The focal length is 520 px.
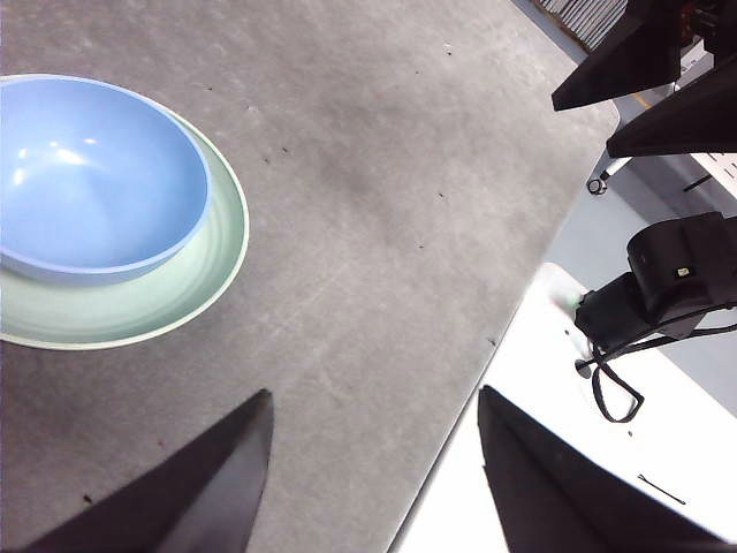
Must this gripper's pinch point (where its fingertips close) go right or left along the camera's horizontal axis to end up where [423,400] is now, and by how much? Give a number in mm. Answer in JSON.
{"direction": "right", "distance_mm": 34}

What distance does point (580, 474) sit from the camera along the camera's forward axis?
82 mm

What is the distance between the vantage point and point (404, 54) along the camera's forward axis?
2.099ft

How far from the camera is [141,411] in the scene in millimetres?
300

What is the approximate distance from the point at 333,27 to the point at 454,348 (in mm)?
392

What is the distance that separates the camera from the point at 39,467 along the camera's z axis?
264 mm

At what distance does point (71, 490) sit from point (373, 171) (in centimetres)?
35.1

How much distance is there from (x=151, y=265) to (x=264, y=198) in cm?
14.2

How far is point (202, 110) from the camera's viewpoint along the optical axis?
1.422ft

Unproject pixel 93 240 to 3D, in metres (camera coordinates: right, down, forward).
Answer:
(-0.178, -0.023, 0.331)

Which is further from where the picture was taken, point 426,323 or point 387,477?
point 426,323

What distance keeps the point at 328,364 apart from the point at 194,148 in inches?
6.80

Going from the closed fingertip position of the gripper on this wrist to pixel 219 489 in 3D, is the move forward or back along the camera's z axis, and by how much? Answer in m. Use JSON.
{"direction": "back", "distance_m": 0.034}

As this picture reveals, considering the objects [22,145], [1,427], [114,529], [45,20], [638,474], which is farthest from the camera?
[638,474]

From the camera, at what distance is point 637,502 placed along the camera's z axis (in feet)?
0.24

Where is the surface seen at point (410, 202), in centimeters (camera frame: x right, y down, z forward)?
(3.2, -7.3, 50.7)

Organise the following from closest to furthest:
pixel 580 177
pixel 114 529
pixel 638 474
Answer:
pixel 114 529
pixel 638 474
pixel 580 177

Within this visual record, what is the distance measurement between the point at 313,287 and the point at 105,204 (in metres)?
0.15

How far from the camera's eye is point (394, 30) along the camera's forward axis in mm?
656

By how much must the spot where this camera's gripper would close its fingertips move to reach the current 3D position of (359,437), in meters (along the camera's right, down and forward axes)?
(-0.013, 0.080, 0.235)

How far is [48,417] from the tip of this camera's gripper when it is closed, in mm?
236

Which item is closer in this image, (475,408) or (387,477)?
(387,477)

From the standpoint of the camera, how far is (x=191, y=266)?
13.49 inches

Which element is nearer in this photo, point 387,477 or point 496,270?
point 387,477

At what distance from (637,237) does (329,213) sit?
0.886ft

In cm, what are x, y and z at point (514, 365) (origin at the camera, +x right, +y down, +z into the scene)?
(12.1, 7.8, 46.2)

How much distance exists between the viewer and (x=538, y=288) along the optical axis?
20.98 inches
